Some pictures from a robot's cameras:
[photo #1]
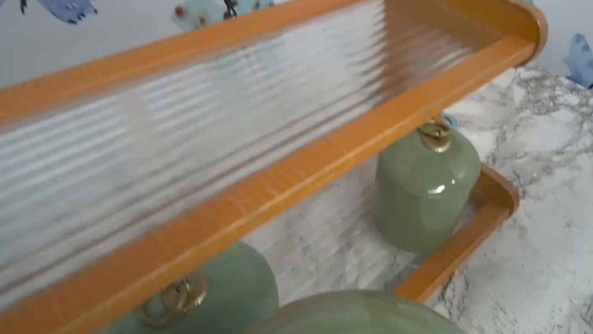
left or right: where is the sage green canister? right
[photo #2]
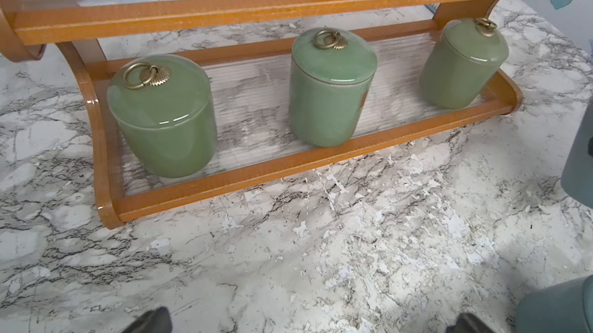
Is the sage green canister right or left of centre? right
